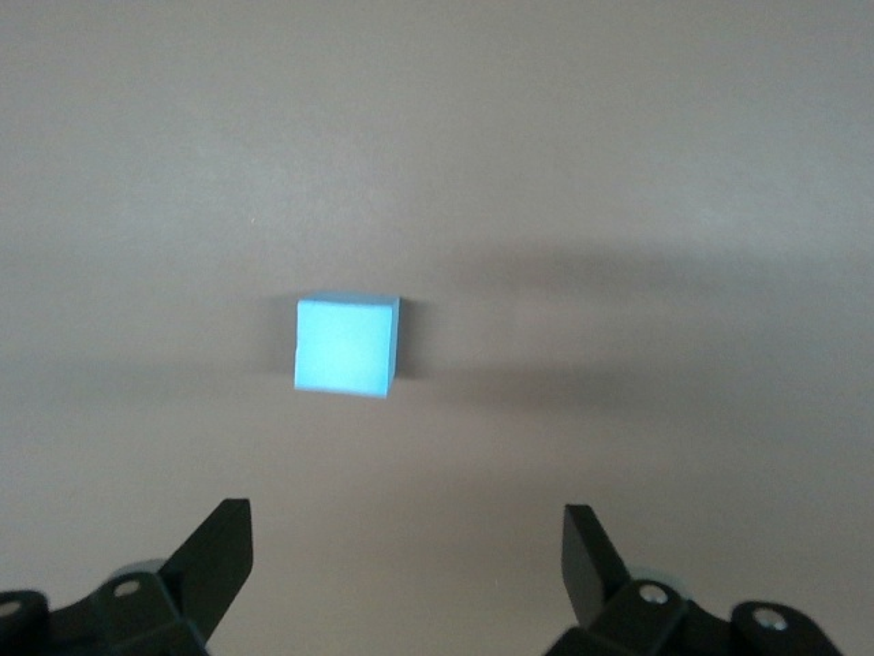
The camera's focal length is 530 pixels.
Work out how much the end effector should move sideways and vertically to point at the blue block located at [347, 331]. Answer: The offset is 4.9 centimeters to the left and 4.9 centimeters up.
How far is the blue block located at [347, 331] beyond where the jaws currently end, along the gripper axis? Answer: 17.7 centimeters in the pointing direction.
